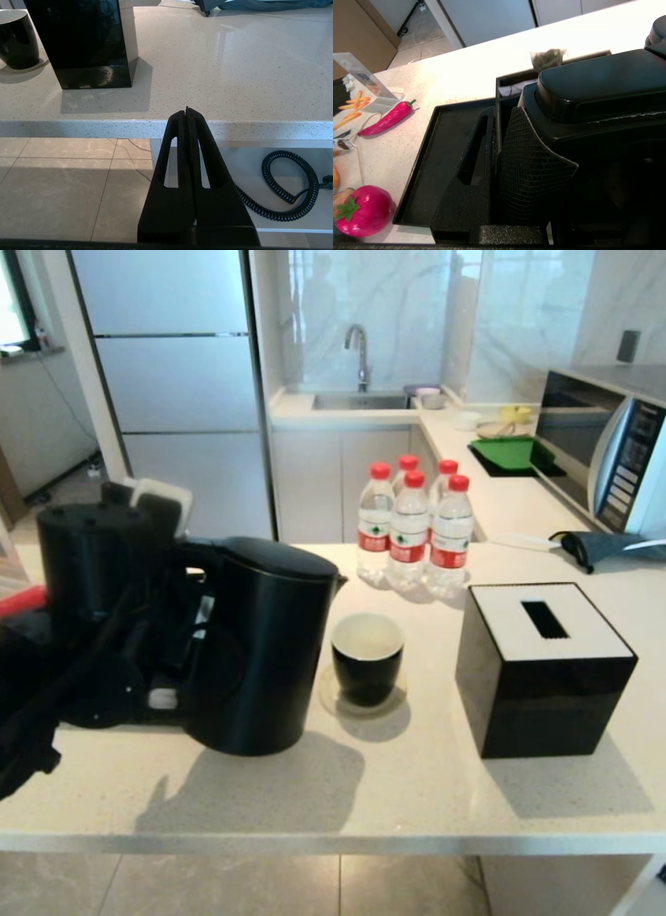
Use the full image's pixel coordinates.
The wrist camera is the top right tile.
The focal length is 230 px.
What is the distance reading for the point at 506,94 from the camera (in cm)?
32.3

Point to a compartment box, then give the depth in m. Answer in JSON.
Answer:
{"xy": [515, 81], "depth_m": 0.326}

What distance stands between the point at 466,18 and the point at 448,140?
165.1cm

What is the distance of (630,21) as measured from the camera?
0.431m

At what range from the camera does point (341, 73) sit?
2.193 metres

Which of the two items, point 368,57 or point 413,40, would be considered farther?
point 413,40

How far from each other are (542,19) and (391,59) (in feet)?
6.594

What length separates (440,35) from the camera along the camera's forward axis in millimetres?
2734

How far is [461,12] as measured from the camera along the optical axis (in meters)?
1.776

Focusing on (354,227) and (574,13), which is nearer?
(354,227)

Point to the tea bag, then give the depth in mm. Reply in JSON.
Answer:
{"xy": [548, 59], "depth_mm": 296}

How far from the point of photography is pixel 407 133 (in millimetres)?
499

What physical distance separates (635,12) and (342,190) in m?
0.701

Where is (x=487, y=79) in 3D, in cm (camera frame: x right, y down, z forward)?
(-2.8, -10.1, 50.0)

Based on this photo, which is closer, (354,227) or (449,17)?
(354,227)

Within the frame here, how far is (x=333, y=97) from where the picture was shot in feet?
2.465

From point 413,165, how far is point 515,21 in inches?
65.80

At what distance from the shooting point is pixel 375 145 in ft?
1.693

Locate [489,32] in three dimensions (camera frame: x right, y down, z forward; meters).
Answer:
(-0.085, -0.779, 1.904)
